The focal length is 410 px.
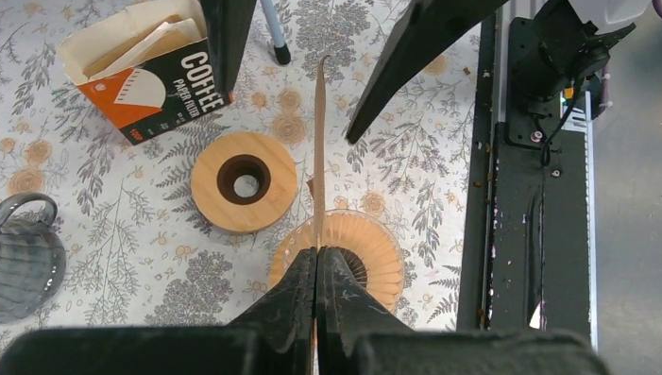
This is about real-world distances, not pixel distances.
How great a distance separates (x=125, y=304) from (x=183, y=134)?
0.690 ft

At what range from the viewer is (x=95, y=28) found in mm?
394

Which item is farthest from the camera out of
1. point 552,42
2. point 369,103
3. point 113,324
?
point 552,42

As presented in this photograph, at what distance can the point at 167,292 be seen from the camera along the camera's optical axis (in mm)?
444

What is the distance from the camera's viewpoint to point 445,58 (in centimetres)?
57.0

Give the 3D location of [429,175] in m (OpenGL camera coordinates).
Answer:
(0.123, 0.015, -0.512)

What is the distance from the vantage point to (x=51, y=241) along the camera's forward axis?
1.398ft

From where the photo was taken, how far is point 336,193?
0.49 metres

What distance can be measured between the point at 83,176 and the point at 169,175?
0.10 m

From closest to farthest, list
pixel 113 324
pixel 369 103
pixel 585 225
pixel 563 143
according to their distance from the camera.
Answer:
pixel 369 103 < pixel 113 324 < pixel 585 225 < pixel 563 143

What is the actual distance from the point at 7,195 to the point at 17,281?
5.47 inches

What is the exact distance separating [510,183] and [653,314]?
0.22m

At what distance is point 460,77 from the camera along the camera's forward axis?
1.842ft

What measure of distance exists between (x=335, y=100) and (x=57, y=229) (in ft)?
1.20

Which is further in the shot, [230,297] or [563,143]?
[563,143]

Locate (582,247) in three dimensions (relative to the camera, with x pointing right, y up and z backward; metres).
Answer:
(0.307, -0.073, -0.492)

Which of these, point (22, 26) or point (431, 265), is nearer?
point (431, 265)

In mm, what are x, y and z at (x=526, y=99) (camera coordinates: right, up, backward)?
(260, 116, -544)

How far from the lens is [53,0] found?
553 millimetres

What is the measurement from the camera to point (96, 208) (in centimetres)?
46.8

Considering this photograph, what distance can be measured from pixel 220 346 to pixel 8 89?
633 mm

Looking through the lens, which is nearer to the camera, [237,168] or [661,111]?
[237,168]

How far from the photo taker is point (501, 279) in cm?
47.5
